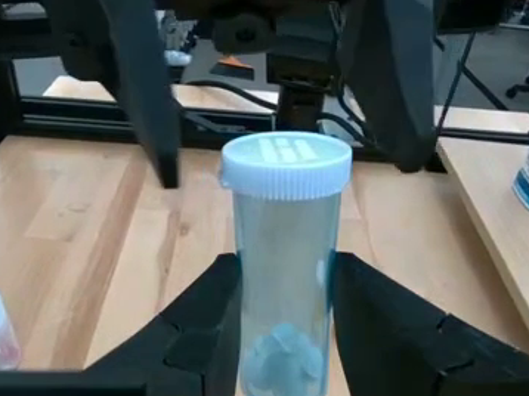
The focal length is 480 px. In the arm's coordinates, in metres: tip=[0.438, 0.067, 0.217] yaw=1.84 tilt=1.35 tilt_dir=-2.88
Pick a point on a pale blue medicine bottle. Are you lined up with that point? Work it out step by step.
Pale blue medicine bottle: pixel (282, 277)
Spot straight below the gripper: (282, 271)
Error right in the image ≈ -0.002 m
Error up in the image ≈ -0.010 m
Image right, in the arm's axes = (cos(yaw), sin(yaw)) = (cos(1.84), sin(1.84)) = (-0.266, 0.964)
Image up, in the arm's axes = (-sin(yaw), cos(yaw)) = (-0.964, -0.266)
Move = error right · image right + error up · image up = -0.002 · (-0.266, 0.964) + (-0.010) · (-0.964, -0.266) = (0.010, 0.001) m
New position = tip + move = (0.438, 0.067) + (0.010, 0.001) = (0.448, 0.068) m
Length of the move = √(0.010² + 0.001²) = 0.010 m
Lined up (within 0.02 m)? 0.010 < 0.02, so yes
